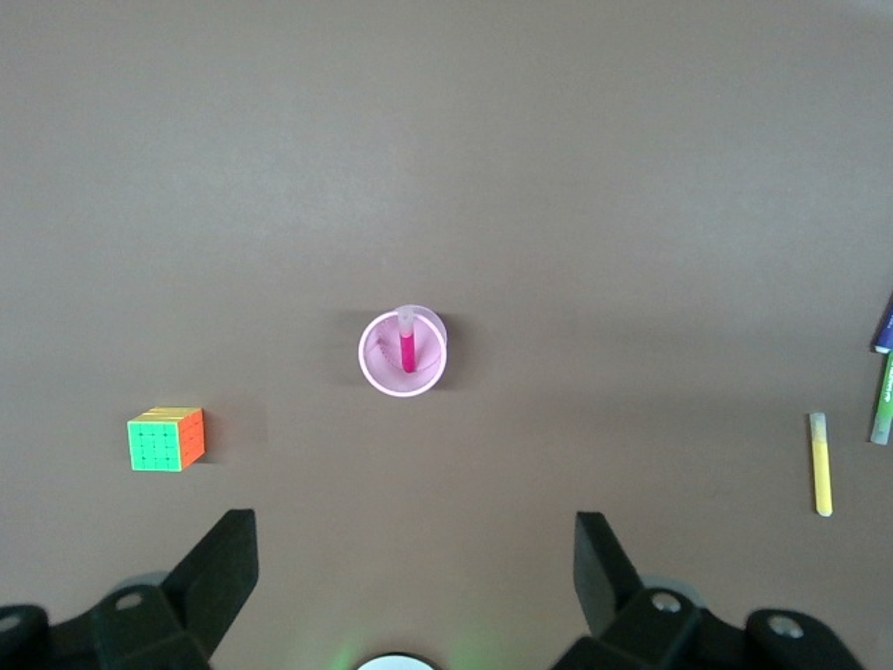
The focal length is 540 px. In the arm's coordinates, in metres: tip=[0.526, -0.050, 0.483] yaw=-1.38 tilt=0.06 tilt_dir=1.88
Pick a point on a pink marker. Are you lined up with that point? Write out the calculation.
Pink marker: pixel (405, 313)
Spot straight below the gripper: (465, 354)
Error right in the image: about -0.060 m
Error up in the image: about 0.052 m
Image right, in the arm's axes = (cos(yaw), sin(yaw)) = (cos(-1.38), sin(-1.38)) = (0.190, -0.982)
Image up, in the arm's axes = (-sin(yaw), cos(yaw)) = (0.982, 0.190)
Move = error right * image right + error up * image up = -0.060 * (0.190, -0.982) + 0.052 * (0.982, 0.190) = (0.040, 0.069) m
Goal = tip + move = (0.526, -0.050) + (0.040, 0.069) = (0.566, 0.019) m
Length of the move = sqrt(0.040^2 + 0.069^2) = 0.080 m
Lined up (within 0.02 m)? 0.080 >= 0.02, so no
